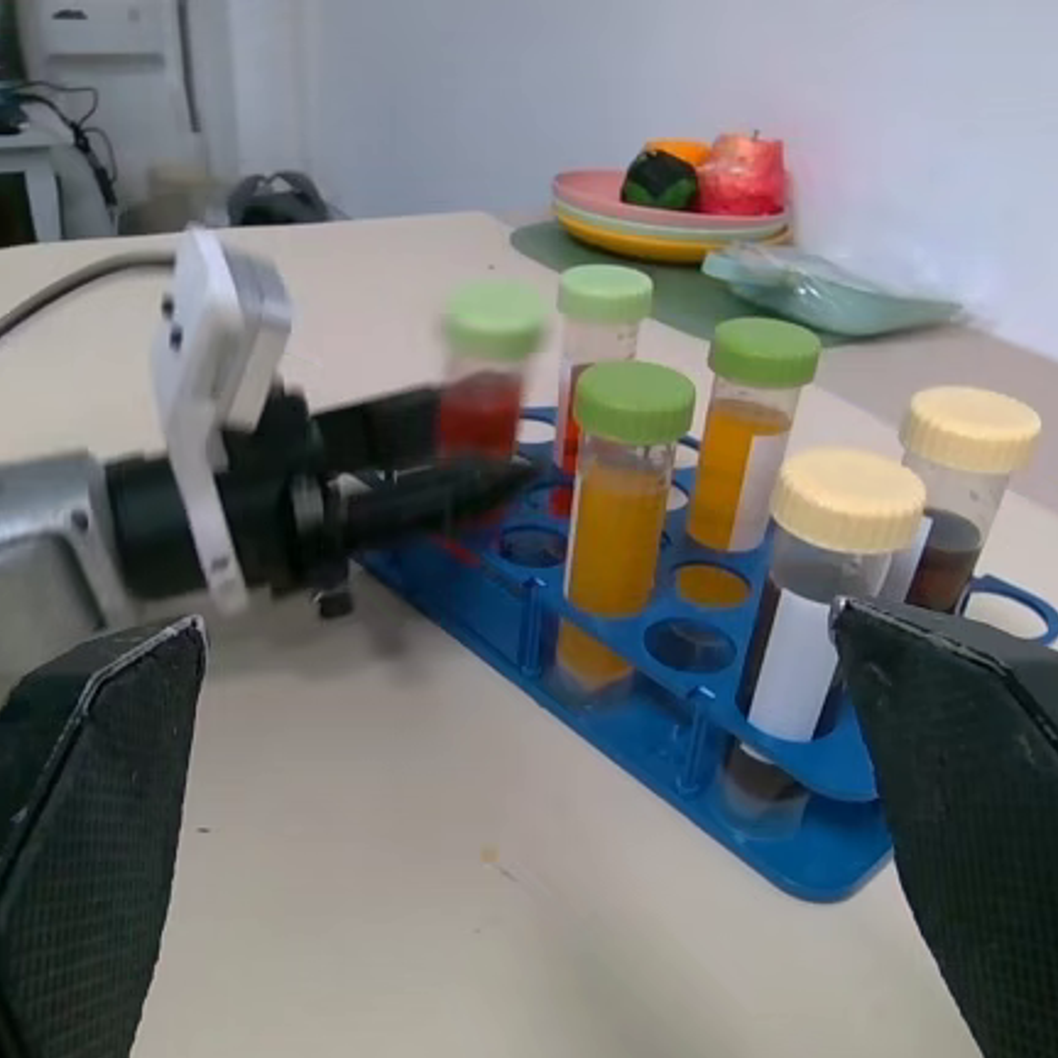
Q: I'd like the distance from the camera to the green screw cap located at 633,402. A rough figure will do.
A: 27 cm.
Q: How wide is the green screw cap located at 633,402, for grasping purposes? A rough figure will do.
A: 3 cm.
